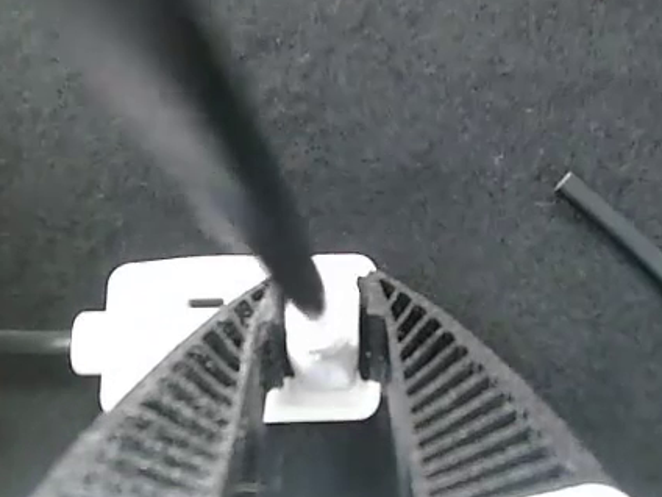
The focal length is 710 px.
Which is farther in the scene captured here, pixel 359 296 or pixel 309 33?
pixel 309 33

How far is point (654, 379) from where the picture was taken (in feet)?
0.461

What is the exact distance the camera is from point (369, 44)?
156 millimetres

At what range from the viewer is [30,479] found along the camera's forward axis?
5.63 inches

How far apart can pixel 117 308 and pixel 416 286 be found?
59mm

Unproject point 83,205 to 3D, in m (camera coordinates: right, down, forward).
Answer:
(-0.052, -0.009, 0.152)

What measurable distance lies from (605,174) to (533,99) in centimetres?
2.2

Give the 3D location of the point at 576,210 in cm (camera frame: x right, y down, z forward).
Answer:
(5.2, -0.8, 14.8)

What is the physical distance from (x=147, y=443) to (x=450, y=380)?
4.2 cm

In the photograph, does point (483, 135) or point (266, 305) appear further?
point (483, 135)

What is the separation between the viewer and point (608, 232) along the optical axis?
14.6 centimetres

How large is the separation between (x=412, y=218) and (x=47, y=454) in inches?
3.35

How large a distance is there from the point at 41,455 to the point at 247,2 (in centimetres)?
10.3

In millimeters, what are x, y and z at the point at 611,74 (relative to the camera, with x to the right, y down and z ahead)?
(62, -39, 153)

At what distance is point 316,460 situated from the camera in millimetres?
141

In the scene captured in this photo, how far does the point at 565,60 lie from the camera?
15.4 centimetres

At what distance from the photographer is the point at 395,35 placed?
6.15 inches

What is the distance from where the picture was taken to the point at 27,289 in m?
0.149

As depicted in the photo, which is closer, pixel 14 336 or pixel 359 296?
pixel 359 296

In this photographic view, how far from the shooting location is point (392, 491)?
5.49 inches

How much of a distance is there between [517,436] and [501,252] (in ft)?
0.201
